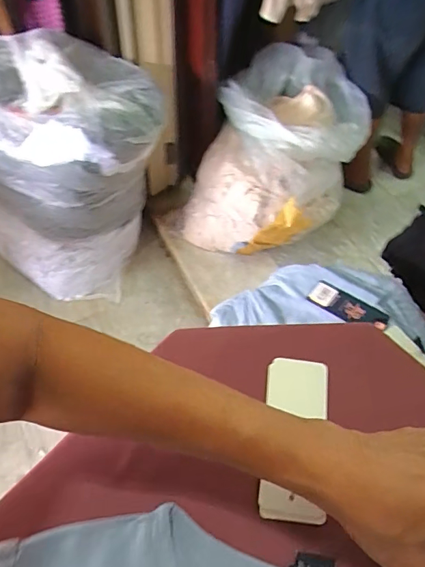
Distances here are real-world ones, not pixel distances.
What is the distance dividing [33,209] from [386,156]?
4.449 feet

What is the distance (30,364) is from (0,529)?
0.144 m

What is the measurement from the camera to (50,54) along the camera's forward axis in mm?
1084

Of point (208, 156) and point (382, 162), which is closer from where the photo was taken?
point (208, 156)

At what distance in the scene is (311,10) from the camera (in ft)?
4.364

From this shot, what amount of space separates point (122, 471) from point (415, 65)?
161.5cm

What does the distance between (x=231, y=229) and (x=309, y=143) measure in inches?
13.55

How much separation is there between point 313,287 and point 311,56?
1.034 m

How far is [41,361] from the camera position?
0.887 ft

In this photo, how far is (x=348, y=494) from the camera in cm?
24.6

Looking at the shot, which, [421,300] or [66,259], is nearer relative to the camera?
[421,300]

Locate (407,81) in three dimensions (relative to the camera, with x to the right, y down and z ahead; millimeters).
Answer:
(682, -706, 1532)

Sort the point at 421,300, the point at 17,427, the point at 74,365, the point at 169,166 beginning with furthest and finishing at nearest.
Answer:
the point at 169,166 → the point at 17,427 → the point at 421,300 → the point at 74,365

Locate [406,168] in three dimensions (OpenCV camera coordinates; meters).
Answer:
(0.788, -0.468, 1.782)

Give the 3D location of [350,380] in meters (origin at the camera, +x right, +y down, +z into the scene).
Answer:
(0.122, 0.086, 0.389)

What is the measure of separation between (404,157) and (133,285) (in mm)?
1205

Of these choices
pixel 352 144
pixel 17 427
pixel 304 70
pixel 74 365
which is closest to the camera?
pixel 74 365

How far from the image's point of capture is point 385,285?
69.9 centimetres

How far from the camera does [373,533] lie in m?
0.244

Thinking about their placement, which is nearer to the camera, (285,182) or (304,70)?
(285,182)

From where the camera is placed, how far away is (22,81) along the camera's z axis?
111.2 cm

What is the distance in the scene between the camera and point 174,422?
0.268m

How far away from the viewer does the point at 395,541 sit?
24.2cm
